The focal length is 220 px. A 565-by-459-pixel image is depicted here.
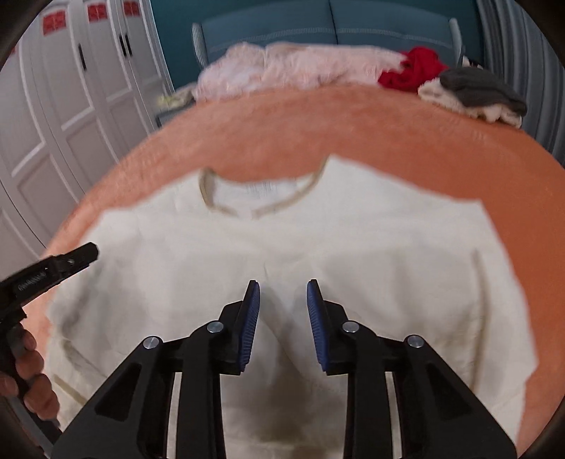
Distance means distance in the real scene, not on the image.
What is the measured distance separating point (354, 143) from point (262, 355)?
1.170 feet

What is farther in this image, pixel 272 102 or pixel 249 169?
pixel 272 102

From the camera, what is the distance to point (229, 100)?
0.876 meters

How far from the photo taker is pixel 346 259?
0.511ft

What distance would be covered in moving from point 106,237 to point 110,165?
1.216 meters

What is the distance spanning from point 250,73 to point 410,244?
110.9cm

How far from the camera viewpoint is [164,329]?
149 millimetres

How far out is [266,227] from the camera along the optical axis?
21.0cm

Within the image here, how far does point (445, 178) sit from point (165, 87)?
6.749 ft

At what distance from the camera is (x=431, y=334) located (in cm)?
10.5

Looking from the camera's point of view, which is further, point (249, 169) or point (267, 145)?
point (267, 145)

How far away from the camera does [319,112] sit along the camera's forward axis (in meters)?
0.512

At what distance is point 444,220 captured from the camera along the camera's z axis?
0.157 m

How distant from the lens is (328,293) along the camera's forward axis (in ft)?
0.465

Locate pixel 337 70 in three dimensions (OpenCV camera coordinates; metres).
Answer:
(0.254, -0.736, 0.790)

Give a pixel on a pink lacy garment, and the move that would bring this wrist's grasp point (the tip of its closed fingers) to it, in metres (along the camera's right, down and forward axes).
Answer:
[292,67], offset (0.051, -0.816, 0.708)

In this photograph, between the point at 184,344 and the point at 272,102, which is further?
the point at 272,102

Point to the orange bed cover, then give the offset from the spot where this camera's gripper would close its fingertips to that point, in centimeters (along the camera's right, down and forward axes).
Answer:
(371, 130), offset (18.1, -23.9, 25.8)

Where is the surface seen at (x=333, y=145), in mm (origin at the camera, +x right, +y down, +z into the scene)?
(89, -147, 356)

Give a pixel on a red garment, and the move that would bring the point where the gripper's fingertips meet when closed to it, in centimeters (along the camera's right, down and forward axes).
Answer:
[413, 71], offset (60.5, -76.9, 53.9)
